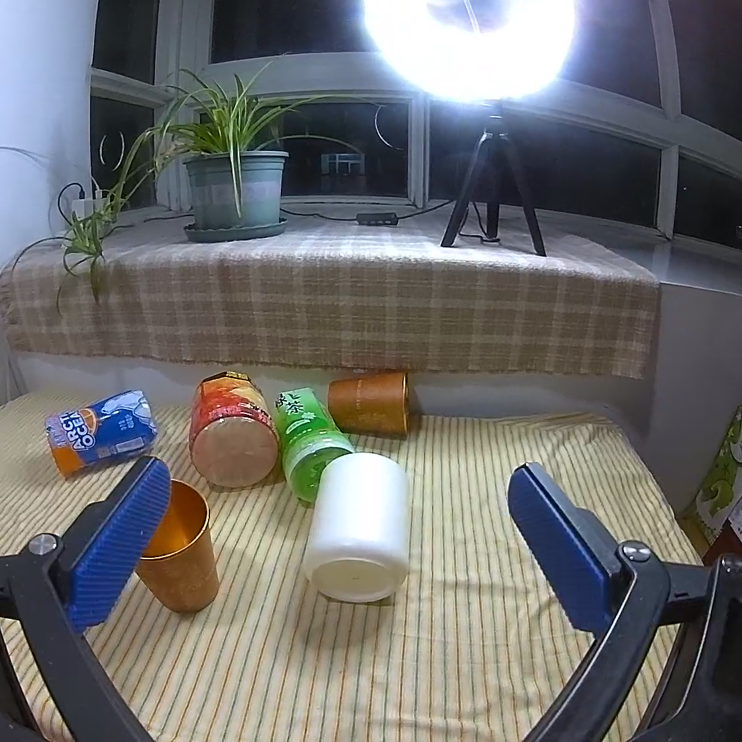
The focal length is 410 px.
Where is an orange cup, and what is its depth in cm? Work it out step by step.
Position in the image: (374, 402)
Opposite edges: (368, 375), (368, 432)
Span in the image = 432 - 375 = 57 px
Real span: about 6.3 cm
Distance = focal length * real span / span in the image = 410 * 6.3 / 57 = 45.3 cm
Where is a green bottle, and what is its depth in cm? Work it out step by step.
Position in the image: (308, 435)
Opposite edges: (281, 459), (333, 421)
Span in the image = sqrt((333 - 281)^2 + (459 - 421)^2) = 64 px
Real span: about 5.8 cm
Distance = focal length * real span / span in the image = 410 * 5.8 / 64 = 37.2 cm
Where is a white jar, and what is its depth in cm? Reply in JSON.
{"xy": [356, 558], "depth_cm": 22.9}
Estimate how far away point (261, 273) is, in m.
0.43
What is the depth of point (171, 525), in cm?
26.5
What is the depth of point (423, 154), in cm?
105.1
